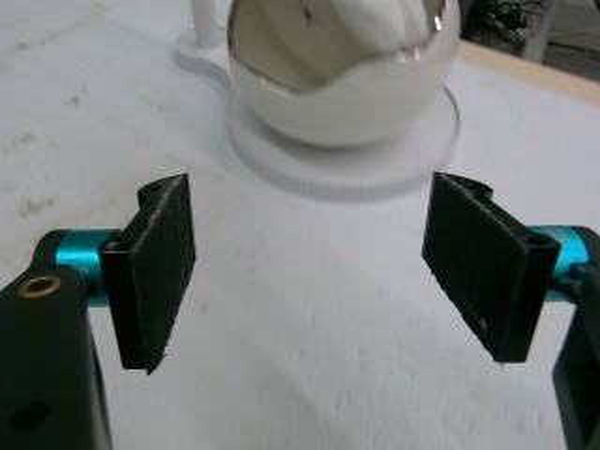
- bowl (x, y): [340, 75]
